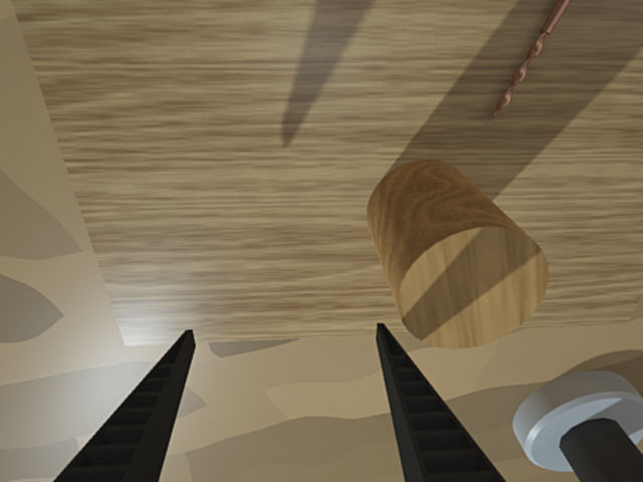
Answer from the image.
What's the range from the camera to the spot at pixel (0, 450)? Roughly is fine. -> Approximately 11 inches.
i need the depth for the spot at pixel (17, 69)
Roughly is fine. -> It's roughly 6 inches from the lens.
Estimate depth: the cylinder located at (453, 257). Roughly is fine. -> That's 5 inches.
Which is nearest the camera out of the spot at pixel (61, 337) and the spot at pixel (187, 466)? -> The spot at pixel (61, 337) is closest.
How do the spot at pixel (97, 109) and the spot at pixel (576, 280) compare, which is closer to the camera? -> I'd say the spot at pixel (97, 109).
